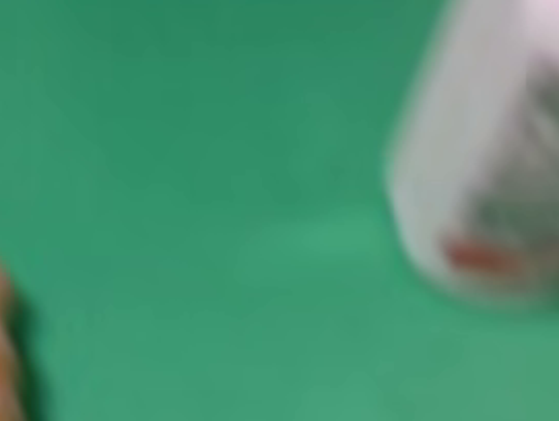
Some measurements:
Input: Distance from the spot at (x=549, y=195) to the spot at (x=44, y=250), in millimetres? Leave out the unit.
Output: 149
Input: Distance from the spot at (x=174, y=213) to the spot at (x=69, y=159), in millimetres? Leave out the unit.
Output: 41
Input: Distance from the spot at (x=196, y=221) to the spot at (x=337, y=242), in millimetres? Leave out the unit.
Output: 44
